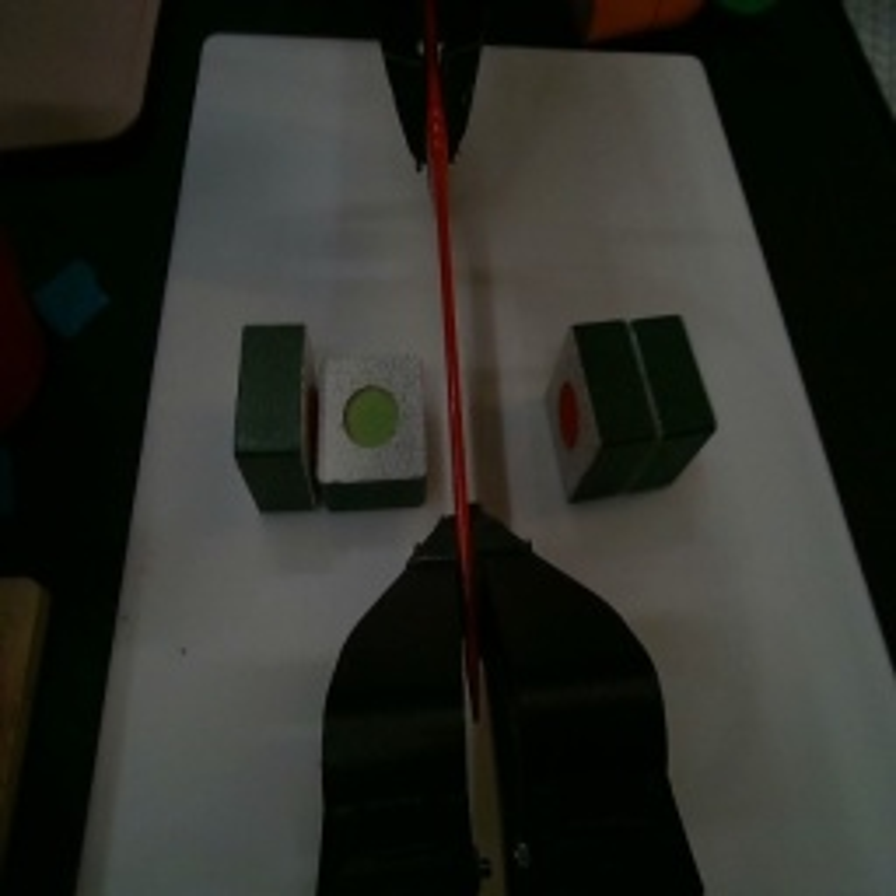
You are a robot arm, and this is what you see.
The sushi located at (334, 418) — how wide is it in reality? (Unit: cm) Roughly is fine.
3 cm
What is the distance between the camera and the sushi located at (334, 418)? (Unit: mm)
163 mm
